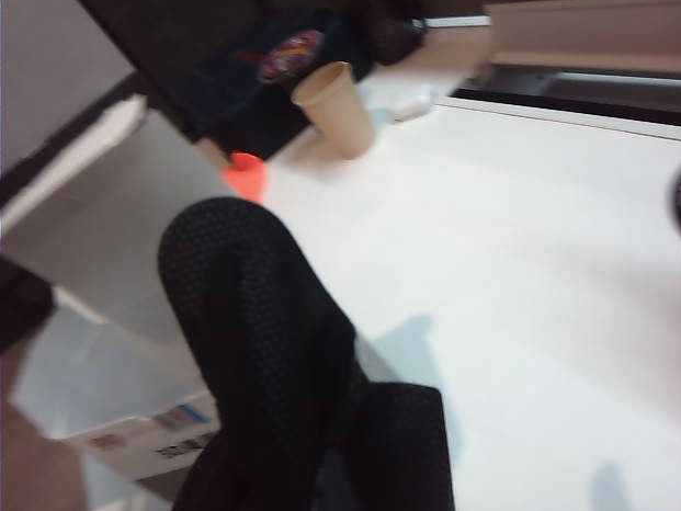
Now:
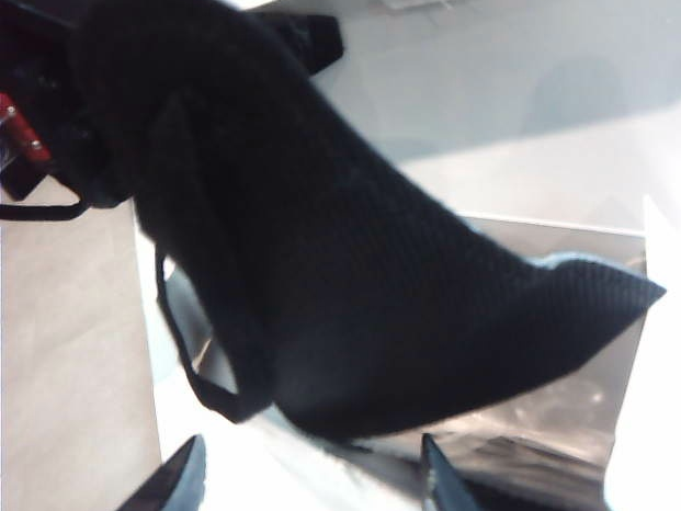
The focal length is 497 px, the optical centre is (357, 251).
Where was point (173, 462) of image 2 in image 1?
on the gripper
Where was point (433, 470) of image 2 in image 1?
on the gripper
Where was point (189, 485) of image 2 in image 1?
on the gripper
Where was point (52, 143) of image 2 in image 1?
out of view
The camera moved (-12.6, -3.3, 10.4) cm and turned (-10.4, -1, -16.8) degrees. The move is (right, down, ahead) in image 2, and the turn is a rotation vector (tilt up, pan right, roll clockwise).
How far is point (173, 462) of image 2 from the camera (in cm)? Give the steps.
Same point in image 1: it moves with the camera, so can't triangulate
Estimated depth ≈ 8.6 cm
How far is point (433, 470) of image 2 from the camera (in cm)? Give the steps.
Same point in image 1: it moves with the camera, so can't triangulate
Estimated depth ≈ 8.6 cm
